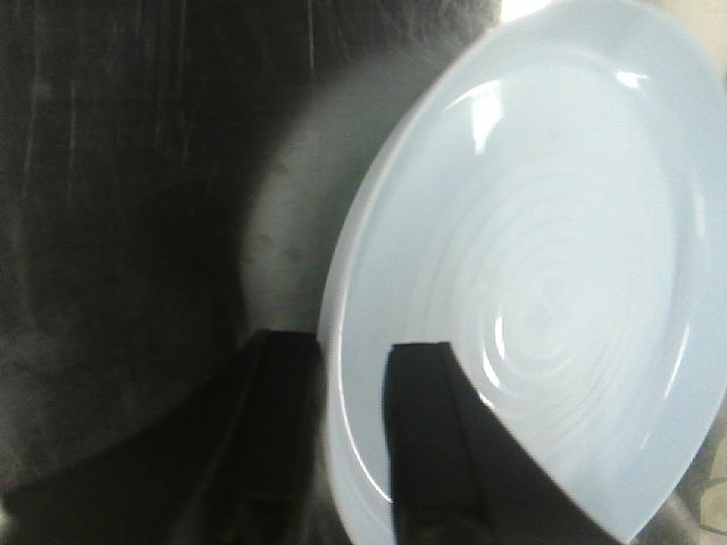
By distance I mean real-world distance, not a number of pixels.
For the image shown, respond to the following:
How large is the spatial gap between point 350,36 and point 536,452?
0.452 ft

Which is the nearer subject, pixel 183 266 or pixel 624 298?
pixel 183 266

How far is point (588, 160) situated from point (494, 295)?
5.5 cm

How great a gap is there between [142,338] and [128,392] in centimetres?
1.2

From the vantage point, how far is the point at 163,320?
0.13m

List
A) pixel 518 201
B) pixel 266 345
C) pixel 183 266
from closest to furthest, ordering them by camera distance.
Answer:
pixel 266 345, pixel 183 266, pixel 518 201

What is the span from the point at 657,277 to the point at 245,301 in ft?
0.50

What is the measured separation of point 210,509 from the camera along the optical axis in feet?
0.21

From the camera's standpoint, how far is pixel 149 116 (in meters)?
0.12

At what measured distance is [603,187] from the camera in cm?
18.5

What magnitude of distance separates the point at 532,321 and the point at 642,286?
52 millimetres

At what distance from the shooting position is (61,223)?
113mm

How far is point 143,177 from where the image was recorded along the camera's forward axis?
0.386ft

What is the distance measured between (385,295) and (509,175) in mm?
54

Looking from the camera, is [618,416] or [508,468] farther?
[618,416]

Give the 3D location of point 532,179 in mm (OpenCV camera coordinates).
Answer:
(55, -21, 170)

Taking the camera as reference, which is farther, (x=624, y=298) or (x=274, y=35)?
(x=624, y=298)

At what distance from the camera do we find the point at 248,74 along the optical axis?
0.12 metres

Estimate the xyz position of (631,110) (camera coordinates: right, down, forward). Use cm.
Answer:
(9.0, -4.4, 18.0)

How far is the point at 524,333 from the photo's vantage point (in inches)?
7.01

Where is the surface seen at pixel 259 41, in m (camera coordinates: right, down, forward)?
(-0.020, -0.046, 0.126)

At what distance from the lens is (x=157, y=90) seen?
11.7 cm

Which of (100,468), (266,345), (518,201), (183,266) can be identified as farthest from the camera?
(518,201)
